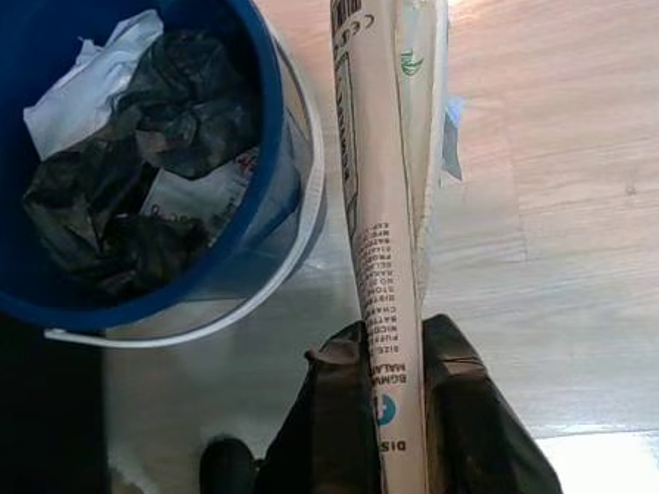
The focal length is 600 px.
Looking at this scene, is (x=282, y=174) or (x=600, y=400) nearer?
(x=282, y=174)

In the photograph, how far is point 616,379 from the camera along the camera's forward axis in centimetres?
59.1

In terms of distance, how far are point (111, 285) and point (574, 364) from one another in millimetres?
452

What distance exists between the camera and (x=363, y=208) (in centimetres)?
9.4

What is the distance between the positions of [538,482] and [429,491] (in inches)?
0.52

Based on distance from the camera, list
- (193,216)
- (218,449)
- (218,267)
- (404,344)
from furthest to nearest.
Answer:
(218,449) → (193,216) → (218,267) → (404,344)

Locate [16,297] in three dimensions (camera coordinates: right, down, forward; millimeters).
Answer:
(-226, 36, 430)

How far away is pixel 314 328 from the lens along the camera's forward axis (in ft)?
2.134

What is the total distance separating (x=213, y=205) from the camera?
1.699 feet

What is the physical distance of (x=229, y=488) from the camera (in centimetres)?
61.5

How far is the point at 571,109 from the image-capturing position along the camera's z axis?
0.626 meters

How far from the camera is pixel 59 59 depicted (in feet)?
1.806

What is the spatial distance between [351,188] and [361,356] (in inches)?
1.16

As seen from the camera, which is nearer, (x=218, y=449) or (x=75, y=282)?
(x=75, y=282)

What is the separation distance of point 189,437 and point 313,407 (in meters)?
0.637

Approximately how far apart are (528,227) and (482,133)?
0.111 meters

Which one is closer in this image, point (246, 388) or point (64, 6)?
point (64, 6)

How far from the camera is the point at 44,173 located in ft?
1.676

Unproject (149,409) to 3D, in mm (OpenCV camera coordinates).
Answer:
(-204, 184, 671)

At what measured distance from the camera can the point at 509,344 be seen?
61.4cm

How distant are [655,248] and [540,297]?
121mm

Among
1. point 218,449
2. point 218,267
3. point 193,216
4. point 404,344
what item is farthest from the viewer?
point 218,449

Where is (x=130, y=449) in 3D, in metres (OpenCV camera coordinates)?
(-0.226, 0.230, 0.670)
